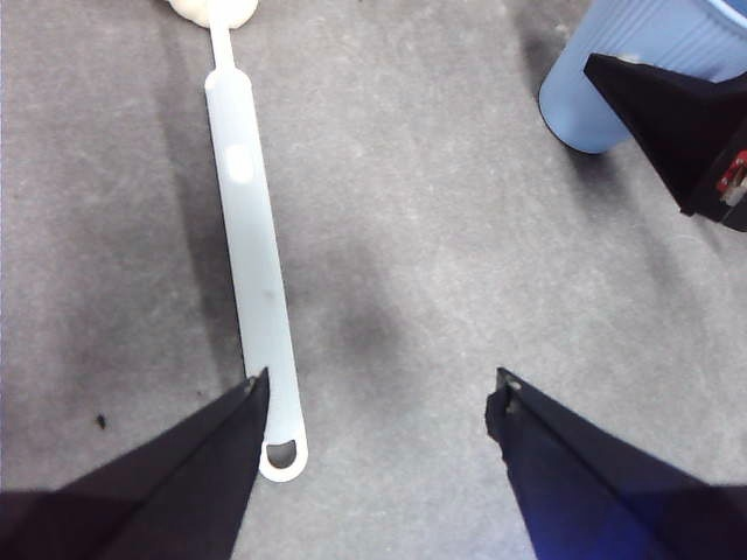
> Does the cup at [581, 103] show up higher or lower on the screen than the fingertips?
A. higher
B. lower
A
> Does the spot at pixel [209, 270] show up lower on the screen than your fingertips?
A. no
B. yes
A
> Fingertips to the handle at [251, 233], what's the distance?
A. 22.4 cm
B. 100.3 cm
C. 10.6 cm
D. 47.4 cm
C
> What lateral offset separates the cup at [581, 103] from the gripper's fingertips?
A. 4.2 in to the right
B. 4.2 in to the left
A
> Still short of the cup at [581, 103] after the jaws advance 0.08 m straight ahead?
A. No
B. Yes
B
